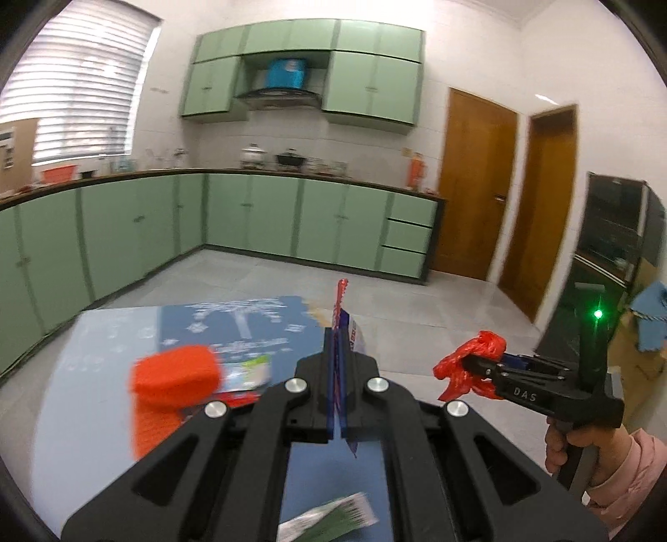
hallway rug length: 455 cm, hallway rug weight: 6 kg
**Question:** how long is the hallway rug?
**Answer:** the hallway rug is 455 cm long.

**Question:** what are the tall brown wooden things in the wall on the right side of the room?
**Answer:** doors

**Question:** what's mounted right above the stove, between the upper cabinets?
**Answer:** a dark range hood

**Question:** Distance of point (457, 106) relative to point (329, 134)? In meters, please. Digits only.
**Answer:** 1.40

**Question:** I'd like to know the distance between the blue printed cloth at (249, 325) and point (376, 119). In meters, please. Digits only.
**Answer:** 2.03

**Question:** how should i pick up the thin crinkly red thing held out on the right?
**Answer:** pinch it gently and lift slowly so it doesn't tear or slip.

